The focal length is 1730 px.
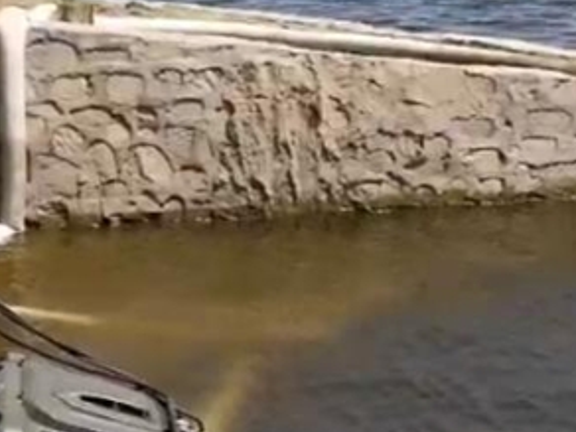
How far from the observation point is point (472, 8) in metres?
23.0

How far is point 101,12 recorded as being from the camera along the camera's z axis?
551 inches

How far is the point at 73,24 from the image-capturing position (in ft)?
42.6

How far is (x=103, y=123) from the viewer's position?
41.9 ft

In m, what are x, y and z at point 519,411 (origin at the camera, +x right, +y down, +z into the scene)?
(1.27, 1.07, 9.56)

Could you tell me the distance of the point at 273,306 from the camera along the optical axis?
11.4m

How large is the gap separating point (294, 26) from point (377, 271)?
292 centimetres

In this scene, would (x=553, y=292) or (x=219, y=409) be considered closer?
(x=219, y=409)

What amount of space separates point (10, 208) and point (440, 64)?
3522 mm

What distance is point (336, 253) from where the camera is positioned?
12.6 m

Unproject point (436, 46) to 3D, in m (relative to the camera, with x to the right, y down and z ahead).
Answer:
(1.15, -1.32, 13.64)

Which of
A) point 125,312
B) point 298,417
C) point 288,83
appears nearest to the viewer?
point 298,417

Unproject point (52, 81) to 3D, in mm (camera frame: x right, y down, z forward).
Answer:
(-1724, -982, 12646)

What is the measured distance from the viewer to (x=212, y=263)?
1225 centimetres

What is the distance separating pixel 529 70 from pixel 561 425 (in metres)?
4.98

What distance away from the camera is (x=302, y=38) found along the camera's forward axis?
13437mm

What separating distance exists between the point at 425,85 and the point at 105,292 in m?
3.35

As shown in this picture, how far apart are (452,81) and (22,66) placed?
10.9 ft

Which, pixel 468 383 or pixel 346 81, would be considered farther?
pixel 346 81

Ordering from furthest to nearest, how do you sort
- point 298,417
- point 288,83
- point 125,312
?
1. point 288,83
2. point 125,312
3. point 298,417

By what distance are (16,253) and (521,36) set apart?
10.1m

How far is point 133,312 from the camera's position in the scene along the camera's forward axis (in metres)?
11.0

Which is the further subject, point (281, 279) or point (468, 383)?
point (281, 279)
